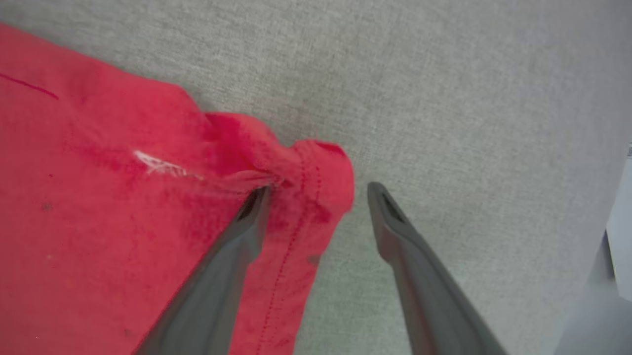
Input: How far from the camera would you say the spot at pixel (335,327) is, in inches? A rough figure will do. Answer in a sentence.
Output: From where the picture was taken, the spot at pixel (335,327) is about 5 in away.
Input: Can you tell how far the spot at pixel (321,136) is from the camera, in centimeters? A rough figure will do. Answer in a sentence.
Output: The spot at pixel (321,136) appears at a camera distance of 11 cm.
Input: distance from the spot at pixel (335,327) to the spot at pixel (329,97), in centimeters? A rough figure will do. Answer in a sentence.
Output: The real-world distance between the spot at pixel (335,327) and the spot at pixel (329,97) is approximately 12 cm.
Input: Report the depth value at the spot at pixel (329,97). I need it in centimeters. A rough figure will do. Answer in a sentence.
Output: The camera is separated from the spot at pixel (329,97) by 11 cm.
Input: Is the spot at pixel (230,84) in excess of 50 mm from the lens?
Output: Yep
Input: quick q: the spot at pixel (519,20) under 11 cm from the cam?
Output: Nope
